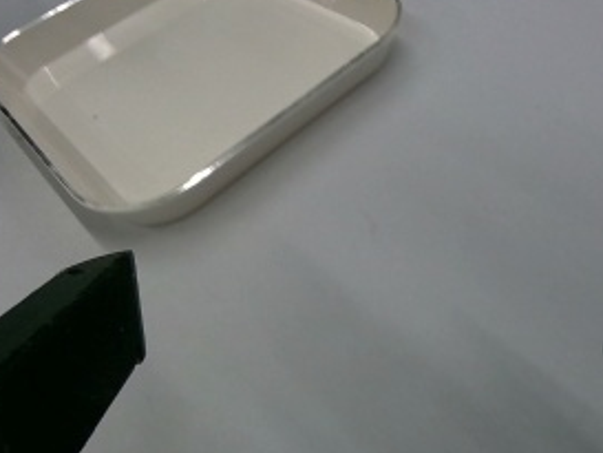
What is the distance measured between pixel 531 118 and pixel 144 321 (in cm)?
15.0

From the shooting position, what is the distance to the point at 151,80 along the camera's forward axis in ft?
0.724

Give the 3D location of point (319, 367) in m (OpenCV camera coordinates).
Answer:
(0.005, 0.039, 0.132)

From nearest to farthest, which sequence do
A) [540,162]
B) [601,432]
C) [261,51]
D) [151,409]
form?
[601,432] < [151,409] < [540,162] < [261,51]

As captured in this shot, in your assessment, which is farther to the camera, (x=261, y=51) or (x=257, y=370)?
(x=261, y=51)

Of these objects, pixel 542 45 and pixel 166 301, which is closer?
pixel 166 301

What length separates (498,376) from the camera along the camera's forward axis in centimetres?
12.1

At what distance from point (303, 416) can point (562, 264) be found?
86mm

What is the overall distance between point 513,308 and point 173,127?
5.71 inches

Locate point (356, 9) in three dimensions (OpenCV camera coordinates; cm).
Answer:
(2.5, -9.8, 21.6)

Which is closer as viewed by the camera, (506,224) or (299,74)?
(506,224)

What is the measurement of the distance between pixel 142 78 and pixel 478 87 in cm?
14.7

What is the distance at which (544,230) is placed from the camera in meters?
0.143

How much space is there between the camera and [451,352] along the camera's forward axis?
12.7cm

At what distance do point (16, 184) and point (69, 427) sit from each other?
0.162 metres

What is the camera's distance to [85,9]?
0.807ft

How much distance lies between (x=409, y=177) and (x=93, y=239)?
0.114m

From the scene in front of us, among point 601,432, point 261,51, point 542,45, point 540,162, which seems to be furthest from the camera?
point 261,51

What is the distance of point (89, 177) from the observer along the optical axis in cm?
18.9

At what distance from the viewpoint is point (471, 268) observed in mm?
140

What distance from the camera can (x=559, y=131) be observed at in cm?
16.4

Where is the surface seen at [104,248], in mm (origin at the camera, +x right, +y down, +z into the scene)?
(-68, 8, 171)

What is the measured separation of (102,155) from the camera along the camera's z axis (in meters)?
0.197
